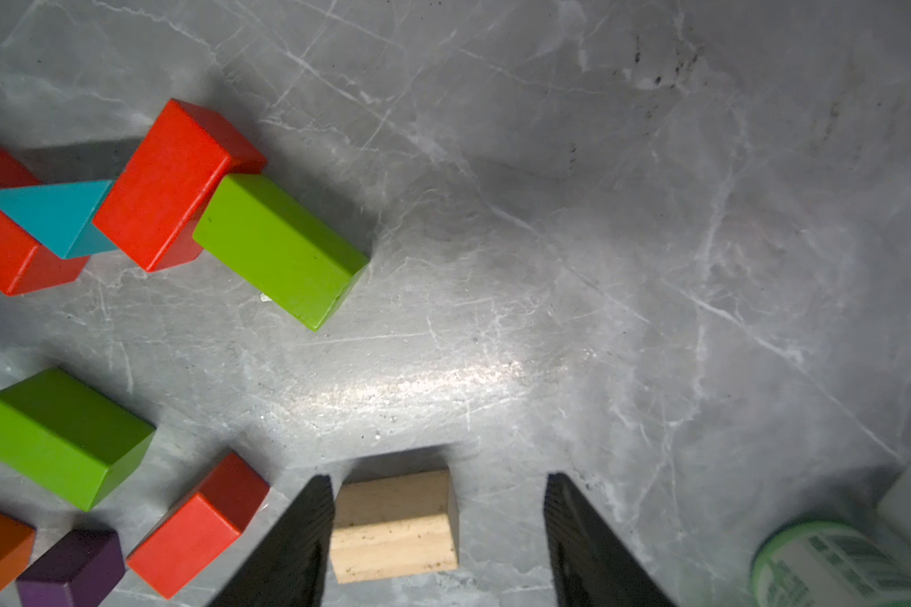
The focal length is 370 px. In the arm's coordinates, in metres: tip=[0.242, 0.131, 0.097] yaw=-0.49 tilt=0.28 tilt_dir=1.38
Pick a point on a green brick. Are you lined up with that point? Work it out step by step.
Green brick: pixel (53, 428)
Going straight down, the gripper lands at: (439, 357)
Offset right in the picture ≈ -0.178 m
Offset up in the picture ≈ -0.027 m
Picture right, in the arm's axes = (cos(yaw), sin(yaw)) = (cos(-0.49), sin(-0.49)) = (0.882, -0.471)
Picture up, in the arm's axes = (-sin(yaw), cos(yaw)) = (0.471, 0.882)
Move = offset right × picture right + offset up × picture up = -0.178 × (0.882, -0.471) + (-0.027) × (0.471, 0.882) = (-0.170, 0.060) m
New position = tip + move = (0.242, 0.131) + (-0.170, 0.060) = (0.072, 0.191) m
Distance to move = √((-0.170)² + 0.060²) = 0.180 m
Lined up (within 0.02 m)? 0.180 ≥ 0.02, so no
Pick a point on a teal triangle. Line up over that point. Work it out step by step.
Teal triangle: pixel (53, 211)
Going straight down, the gripper lands at: (439, 357)
Offset right in the picture ≈ -0.154 m
Offset up in the picture ≈ 0.065 m
Picture right, in the arm's axes = (cos(yaw), sin(yaw)) = (cos(-0.49), sin(-0.49)) = (0.882, -0.471)
Picture up, in the arm's axes = (-sin(yaw), cos(yaw)) = (0.471, 0.882)
Move = offset right × picture right + offset up × picture up = -0.154 × (0.882, -0.471) + 0.065 × (0.471, 0.882) = (-0.105, 0.130) m
New position = tip + move = (0.242, 0.131) + (-0.105, 0.130) = (0.137, 0.261) m
Distance to move = √((-0.105)² + 0.130²) = 0.167 m
Lined up already (within 0.02 m)? 0.167 ≥ 0.02, so no
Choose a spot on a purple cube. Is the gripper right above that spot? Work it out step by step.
Purple cube: pixel (75, 575)
Going straight down, the gripper lands at: (439, 357)
Offset right in the picture ≈ -0.189 m
Offset up in the picture ≈ -0.110 m
Picture right, in the arm's axes = (cos(yaw), sin(yaw)) = (cos(-0.49), sin(-0.49)) = (0.882, -0.471)
Picture up, in the arm's axes = (-sin(yaw), cos(yaw)) = (0.471, 0.882)
Move = offset right × picture right + offset up × picture up = -0.189 × (0.882, -0.471) + (-0.110) × (0.471, 0.882) = (-0.219, -0.008) m
New position = tip + move = (0.242, 0.131) + (-0.219, -0.008) = (0.023, 0.123) m
Distance to move = √((-0.219)² + (-0.008)²) = 0.219 m
Lined up (within 0.02 m)? 0.219 ≥ 0.02, so no
